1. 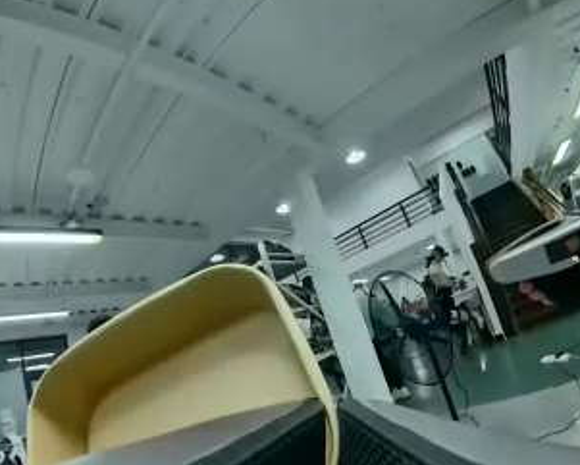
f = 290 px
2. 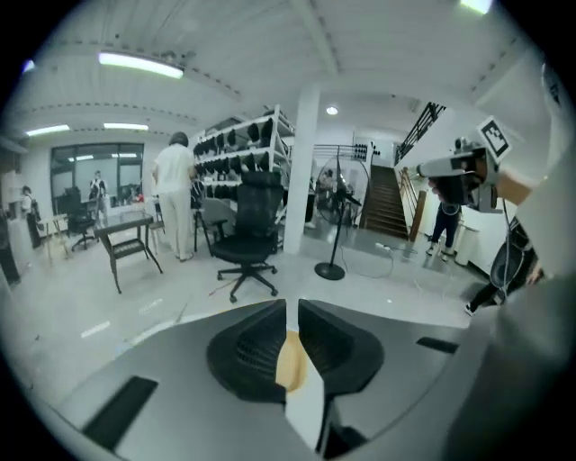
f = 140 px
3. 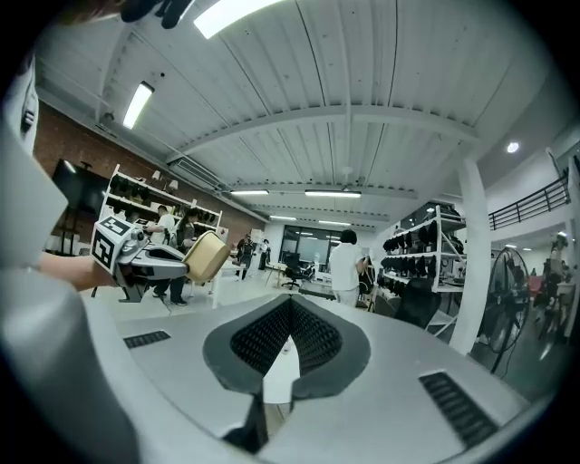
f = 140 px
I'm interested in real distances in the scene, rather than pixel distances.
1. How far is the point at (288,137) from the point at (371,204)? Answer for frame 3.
3.19 m
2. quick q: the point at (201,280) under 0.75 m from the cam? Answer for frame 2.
Nope
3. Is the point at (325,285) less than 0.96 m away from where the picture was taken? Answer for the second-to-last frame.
Nope
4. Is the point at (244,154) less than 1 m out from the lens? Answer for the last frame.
Nope
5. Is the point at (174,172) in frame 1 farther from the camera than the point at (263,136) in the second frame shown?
Yep
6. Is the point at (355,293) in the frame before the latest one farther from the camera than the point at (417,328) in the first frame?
Nope
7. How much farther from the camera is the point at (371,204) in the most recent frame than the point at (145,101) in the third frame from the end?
1.93 m
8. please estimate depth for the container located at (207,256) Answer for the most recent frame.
0.24 m
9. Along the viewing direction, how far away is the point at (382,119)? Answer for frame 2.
4.71 m
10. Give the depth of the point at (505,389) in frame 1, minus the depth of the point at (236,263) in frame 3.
-0.80 m
